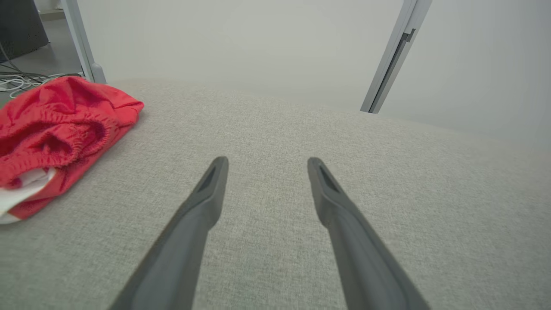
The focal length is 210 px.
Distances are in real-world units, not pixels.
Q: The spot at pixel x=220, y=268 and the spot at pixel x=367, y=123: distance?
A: 30.9 cm or so.
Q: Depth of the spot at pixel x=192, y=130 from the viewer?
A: About 27.8 cm.
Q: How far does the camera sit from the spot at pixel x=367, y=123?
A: I'd estimate 35.4 cm.
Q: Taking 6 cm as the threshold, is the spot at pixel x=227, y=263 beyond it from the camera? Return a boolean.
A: true
